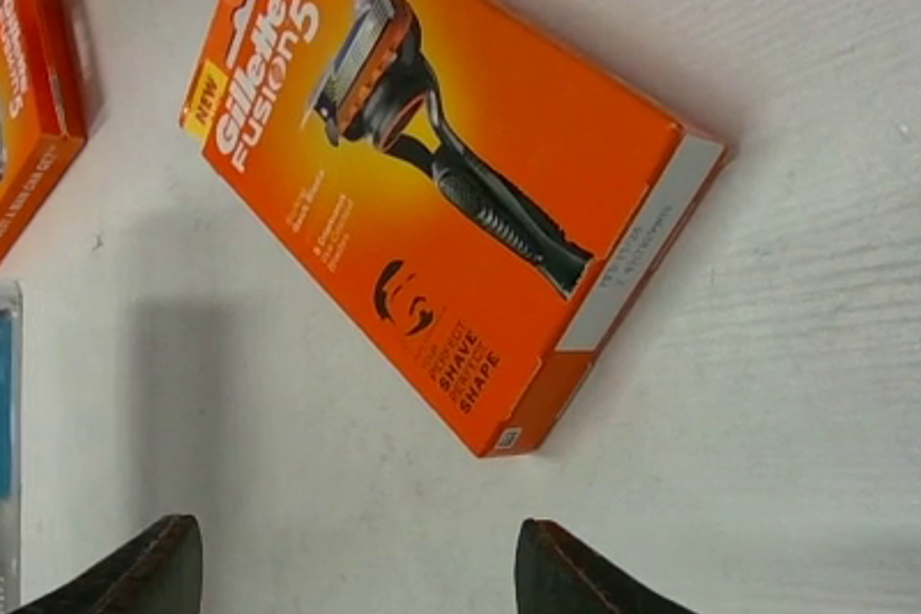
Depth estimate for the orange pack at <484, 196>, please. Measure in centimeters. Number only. 23.9
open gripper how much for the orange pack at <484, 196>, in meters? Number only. 0.098
